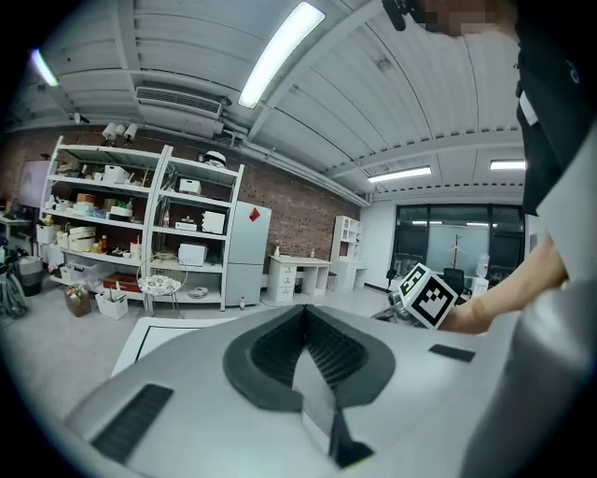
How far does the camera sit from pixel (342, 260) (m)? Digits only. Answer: 3.629
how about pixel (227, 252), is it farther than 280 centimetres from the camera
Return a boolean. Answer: false
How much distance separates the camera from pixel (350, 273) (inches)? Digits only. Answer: 126.2
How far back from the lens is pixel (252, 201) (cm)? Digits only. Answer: 241.8
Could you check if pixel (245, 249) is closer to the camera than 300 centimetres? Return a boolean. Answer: true
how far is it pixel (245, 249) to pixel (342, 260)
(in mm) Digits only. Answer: 2603
